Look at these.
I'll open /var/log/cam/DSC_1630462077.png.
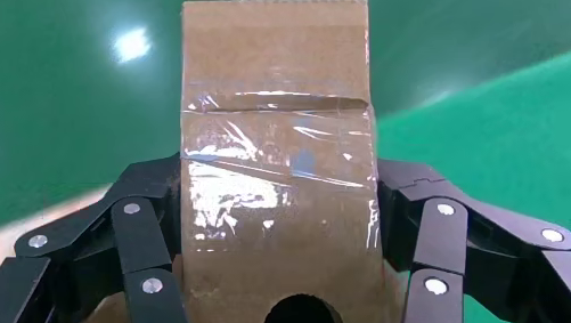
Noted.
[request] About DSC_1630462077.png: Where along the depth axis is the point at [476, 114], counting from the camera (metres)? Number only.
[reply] 0.640
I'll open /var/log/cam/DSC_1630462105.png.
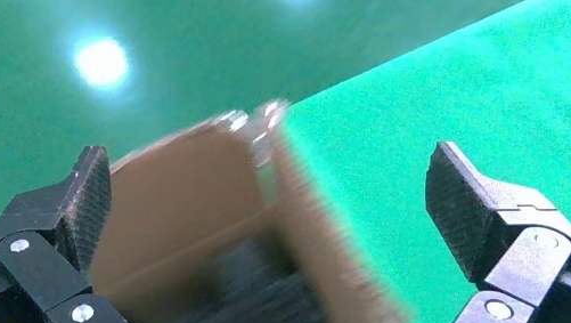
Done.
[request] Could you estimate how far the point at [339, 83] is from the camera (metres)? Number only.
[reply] 0.499
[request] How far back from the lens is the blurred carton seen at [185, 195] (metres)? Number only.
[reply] 0.315
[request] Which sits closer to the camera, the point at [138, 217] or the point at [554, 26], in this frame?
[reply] point at [138, 217]
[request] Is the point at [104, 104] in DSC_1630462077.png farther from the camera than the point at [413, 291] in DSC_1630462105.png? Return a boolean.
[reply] True
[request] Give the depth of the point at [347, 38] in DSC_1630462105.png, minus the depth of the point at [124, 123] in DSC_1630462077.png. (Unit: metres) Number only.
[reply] -0.134
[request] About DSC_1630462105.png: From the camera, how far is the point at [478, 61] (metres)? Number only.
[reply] 0.504
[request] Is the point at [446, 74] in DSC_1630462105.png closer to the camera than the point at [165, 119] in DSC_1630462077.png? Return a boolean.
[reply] True
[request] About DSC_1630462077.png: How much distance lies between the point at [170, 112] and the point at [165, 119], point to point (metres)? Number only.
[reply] 0.012
